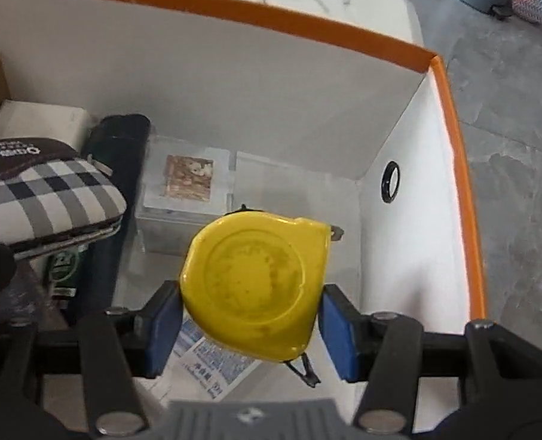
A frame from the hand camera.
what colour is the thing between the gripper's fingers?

it's yellow.

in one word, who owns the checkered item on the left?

unknown

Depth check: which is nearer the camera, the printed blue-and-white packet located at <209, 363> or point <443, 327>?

Point <443, 327> is closer to the camera.

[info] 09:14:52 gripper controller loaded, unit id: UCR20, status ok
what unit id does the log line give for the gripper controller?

the log gives the unit id as UCR20.

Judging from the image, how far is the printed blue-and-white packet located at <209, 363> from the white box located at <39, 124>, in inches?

Roughly 6.5 in in a straight line.

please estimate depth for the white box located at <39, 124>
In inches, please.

Depth: 9.2 in.

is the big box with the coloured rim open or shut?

open at the top

